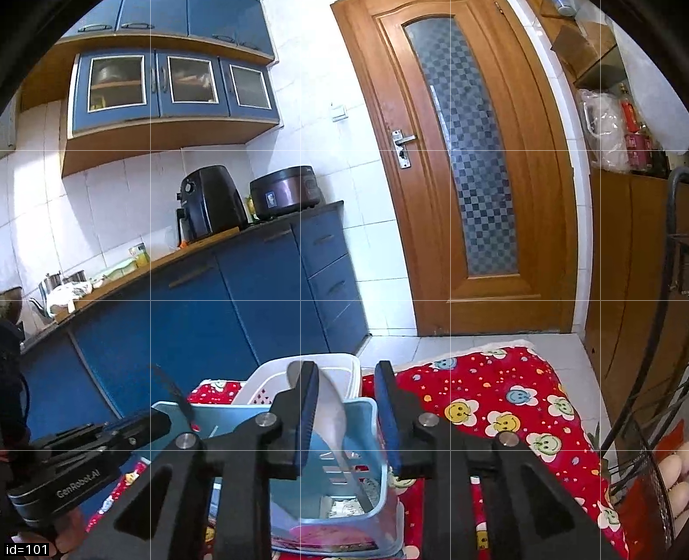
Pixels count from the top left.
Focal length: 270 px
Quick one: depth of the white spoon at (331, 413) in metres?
0.124

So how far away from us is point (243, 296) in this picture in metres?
0.801

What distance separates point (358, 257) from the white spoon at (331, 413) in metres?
1.314

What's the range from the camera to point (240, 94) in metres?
1.024

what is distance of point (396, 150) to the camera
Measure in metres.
1.098

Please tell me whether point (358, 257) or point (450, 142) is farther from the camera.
point (358, 257)

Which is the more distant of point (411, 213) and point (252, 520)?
point (411, 213)

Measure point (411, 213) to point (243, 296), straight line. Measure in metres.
0.816

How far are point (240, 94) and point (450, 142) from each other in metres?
1.009

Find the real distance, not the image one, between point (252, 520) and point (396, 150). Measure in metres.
1.260

